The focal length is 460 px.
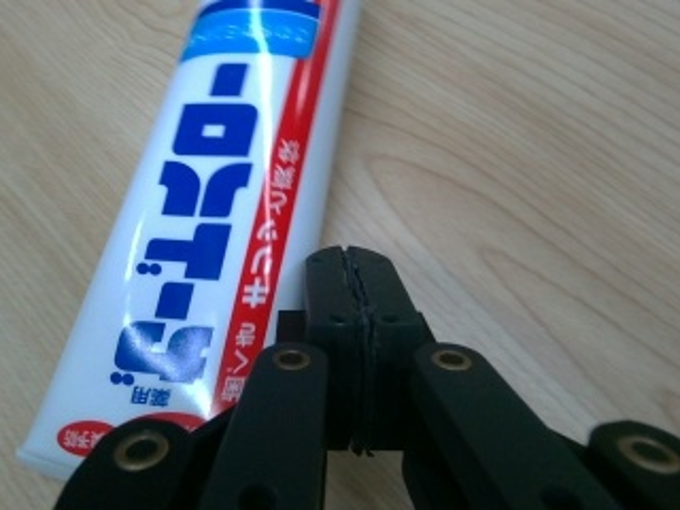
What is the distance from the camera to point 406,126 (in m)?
0.132

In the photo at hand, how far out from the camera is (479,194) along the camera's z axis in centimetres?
12.5

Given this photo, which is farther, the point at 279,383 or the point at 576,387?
the point at 576,387

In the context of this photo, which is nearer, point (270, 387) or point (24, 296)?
point (270, 387)

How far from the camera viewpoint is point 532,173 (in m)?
0.127

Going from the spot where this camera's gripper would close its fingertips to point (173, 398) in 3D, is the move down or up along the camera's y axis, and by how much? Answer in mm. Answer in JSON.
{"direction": "down", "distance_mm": 23}

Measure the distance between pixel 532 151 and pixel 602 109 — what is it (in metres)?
0.024

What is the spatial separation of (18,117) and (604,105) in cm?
17.3

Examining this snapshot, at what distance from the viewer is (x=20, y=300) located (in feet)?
0.381

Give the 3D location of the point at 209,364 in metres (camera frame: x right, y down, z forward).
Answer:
(-0.029, 0.024, 0.099)

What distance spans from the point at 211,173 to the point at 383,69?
63mm

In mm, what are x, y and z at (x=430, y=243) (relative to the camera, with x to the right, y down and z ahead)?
(23, -3, 121)

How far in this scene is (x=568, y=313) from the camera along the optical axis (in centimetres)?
11.5

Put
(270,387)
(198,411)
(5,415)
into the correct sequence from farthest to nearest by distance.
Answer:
(5,415) → (198,411) → (270,387)

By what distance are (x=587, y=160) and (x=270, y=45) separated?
0.089 m

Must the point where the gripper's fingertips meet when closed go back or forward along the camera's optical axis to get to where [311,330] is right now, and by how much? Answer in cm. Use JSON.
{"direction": "back", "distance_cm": 3.8}

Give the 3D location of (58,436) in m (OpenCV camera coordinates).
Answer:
(-0.062, 0.040, 0.097)

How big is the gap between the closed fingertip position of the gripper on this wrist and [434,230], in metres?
0.029

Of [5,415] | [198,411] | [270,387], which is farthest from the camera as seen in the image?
[5,415]

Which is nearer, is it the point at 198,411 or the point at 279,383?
the point at 279,383

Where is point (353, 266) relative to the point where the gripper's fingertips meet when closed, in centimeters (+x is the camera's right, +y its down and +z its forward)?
(0.2, -0.4, -2.1)

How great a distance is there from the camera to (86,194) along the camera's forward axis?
4.96 inches

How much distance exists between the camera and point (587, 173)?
127 millimetres

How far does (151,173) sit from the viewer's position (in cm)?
11.3

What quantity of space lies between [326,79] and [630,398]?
0.341ft

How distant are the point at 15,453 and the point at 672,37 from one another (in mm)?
208

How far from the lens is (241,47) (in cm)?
11.6
